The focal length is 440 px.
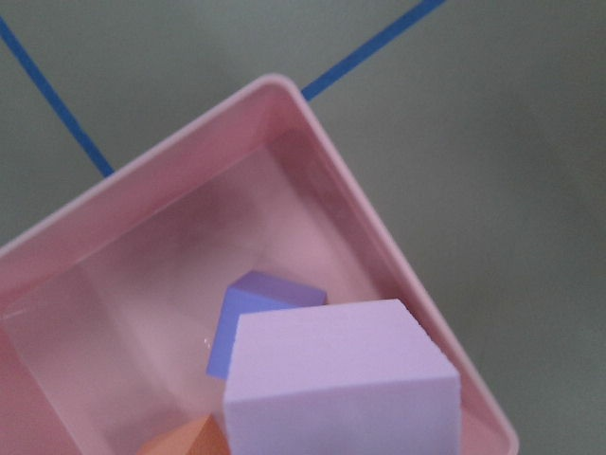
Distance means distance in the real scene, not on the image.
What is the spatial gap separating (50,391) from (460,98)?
0.37m

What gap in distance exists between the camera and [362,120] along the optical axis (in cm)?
30.8

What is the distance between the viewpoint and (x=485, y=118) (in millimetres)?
300

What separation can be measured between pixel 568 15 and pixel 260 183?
0.24 meters

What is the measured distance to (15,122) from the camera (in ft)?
1.10

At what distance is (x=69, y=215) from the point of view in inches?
9.48

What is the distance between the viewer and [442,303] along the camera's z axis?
0.31m

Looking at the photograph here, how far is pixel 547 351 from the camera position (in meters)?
0.31

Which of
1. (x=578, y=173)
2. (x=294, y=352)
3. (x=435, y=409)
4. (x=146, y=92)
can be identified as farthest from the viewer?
(x=146, y=92)

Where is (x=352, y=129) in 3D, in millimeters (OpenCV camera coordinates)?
(35, -68, 309)

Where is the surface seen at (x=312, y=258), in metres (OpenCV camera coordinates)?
(0.007, 0.024, 0.317)

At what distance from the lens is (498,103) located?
0.30 meters

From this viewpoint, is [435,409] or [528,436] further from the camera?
[528,436]

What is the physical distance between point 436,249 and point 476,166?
64mm

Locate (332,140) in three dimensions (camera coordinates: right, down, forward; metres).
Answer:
(0.021, -0.060, 0.311)

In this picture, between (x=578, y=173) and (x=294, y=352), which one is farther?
(x=578, y=173)

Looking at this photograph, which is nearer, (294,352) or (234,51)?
(294,352)

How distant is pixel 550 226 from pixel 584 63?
111 mm

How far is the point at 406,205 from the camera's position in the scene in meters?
0.31

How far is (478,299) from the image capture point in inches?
12.19

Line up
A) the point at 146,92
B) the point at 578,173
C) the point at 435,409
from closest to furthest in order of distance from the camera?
the point at 435,409 < the point at 578,173 < the point at 146,92

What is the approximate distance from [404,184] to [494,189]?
2.42 inches

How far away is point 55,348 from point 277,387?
1.008ft
